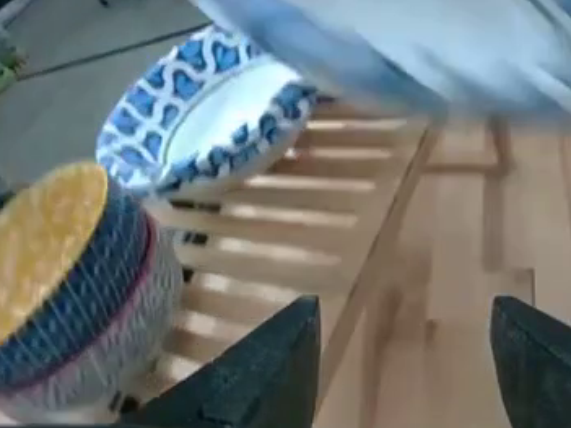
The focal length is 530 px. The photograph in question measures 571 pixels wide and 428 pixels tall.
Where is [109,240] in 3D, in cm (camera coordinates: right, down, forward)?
(-7.8, 1.2, 25.0)

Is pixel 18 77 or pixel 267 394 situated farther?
pixel 18 77

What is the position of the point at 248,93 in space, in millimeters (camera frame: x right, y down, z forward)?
(-27, -91, 411)

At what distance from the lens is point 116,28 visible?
13.137 feet

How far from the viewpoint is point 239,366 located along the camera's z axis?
74 millimetres

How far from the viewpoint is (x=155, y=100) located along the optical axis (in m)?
0.427

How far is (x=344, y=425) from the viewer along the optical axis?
1.307 feet

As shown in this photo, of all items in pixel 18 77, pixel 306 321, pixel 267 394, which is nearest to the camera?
pixel 267 394

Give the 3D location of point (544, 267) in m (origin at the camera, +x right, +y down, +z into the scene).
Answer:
(0.209, 0.043, 0.401)

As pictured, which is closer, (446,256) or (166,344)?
(166,344)

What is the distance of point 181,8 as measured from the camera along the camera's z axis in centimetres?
368.7

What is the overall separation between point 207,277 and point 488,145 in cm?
33.0

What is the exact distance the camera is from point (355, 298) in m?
0.271

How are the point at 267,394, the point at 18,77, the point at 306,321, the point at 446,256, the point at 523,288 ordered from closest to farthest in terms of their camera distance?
the point at 267,394
the point at 306,321
the point at 523,288
the point at 446,256
the point at 18,77

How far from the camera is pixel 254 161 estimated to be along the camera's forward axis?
32.0cm

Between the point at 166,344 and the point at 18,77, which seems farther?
the point at 18,77

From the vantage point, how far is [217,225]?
0.350 metres

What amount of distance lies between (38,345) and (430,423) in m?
0.264

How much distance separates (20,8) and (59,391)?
20.425ft

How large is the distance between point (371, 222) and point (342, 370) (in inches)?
7.35

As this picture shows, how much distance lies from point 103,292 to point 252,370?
0.613 feet

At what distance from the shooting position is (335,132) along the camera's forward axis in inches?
14.09

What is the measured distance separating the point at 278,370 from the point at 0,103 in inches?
176.02
